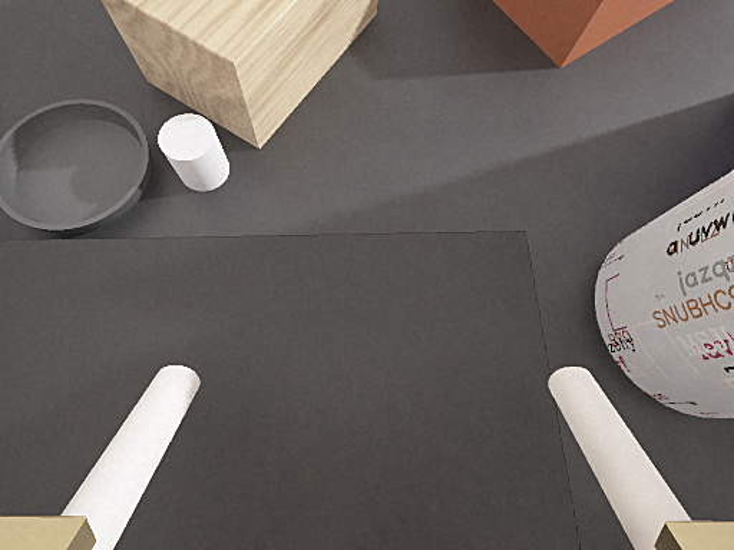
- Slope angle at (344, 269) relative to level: 0°
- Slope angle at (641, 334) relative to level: 90°
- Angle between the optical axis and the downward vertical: 18°
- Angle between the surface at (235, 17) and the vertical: 90°
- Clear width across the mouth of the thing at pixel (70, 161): 2.1 inches
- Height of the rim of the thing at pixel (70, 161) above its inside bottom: 0.3 inches
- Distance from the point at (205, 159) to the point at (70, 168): 2.4 inches
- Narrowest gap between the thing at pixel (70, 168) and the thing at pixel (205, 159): 0.3 inches
